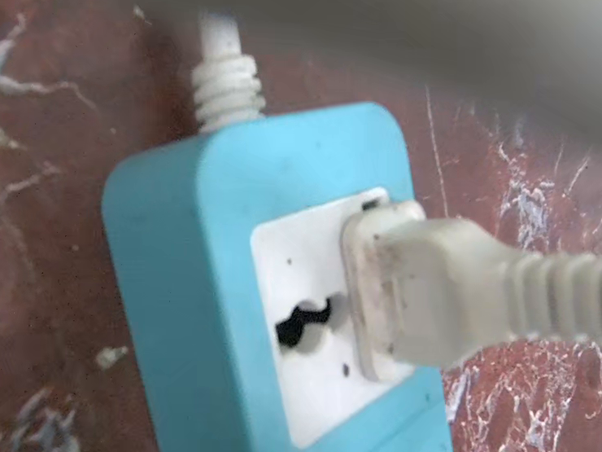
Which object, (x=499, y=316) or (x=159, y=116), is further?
(x=159, y=116)

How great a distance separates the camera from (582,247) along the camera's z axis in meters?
0.241

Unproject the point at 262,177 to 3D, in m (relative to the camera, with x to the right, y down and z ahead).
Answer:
(-0.006, -0.006, 0.083)

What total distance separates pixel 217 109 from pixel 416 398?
2.48 inches

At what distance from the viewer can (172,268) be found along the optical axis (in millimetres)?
82

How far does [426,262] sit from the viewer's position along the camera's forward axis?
87 millimetres

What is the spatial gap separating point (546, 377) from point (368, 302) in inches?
5.93

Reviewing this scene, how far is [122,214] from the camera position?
0.289ft

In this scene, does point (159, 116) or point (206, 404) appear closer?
point (206, 404)

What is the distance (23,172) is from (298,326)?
0.051m

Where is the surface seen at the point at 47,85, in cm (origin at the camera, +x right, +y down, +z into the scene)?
(-4.3, -2.2, 9.0)

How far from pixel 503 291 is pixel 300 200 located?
0.032m

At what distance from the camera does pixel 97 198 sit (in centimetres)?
9.5

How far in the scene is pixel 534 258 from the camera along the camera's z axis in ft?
0.260

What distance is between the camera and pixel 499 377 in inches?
7.46

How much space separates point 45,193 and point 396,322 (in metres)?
0.062

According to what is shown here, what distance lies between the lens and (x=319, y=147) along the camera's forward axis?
0.092 metres

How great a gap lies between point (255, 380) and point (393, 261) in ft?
0.096

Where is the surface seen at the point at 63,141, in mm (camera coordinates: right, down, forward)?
(-41, -13, 92)

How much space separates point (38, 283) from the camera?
87 mm

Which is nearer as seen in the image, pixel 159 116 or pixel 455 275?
pixel 455 275
